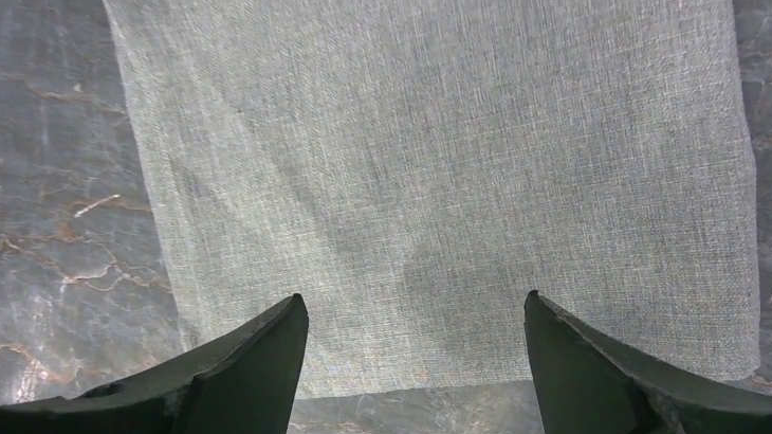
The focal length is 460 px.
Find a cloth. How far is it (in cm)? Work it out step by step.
Location: (423, 157)
Edge pixels: (150, 197), (754, 197)
Span in pixels = 754 − 150 = 604 px
True span ≈ 26.4 cm
Distance from the camera = focal length × true span ÷ span in pixels = 460 × 26.4 ÷ 604 = 20.1 cm
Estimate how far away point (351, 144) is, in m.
0.197
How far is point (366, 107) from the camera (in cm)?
19.3
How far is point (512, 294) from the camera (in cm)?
19.2
